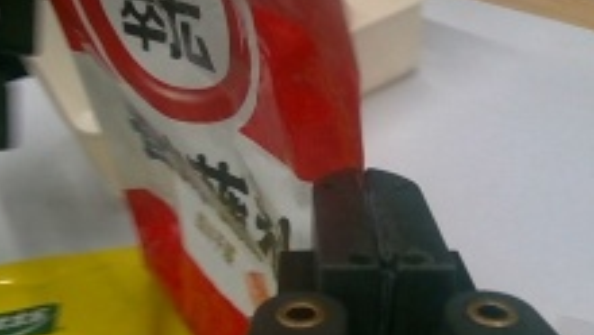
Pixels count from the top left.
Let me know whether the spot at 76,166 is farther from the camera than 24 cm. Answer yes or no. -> yes
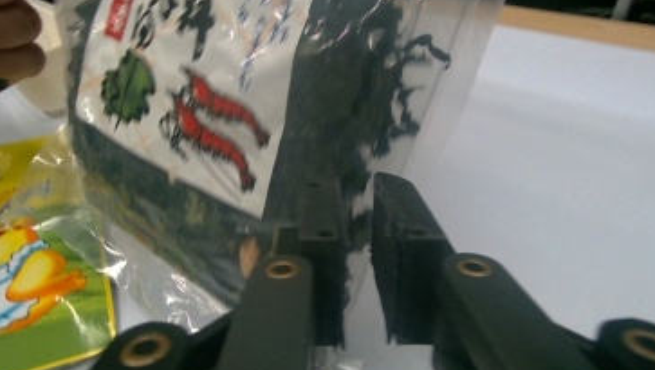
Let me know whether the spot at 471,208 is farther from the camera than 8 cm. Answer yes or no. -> yes
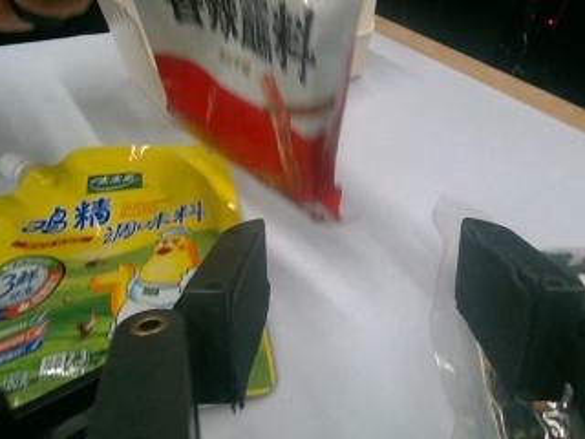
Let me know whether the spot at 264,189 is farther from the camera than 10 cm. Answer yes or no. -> yes
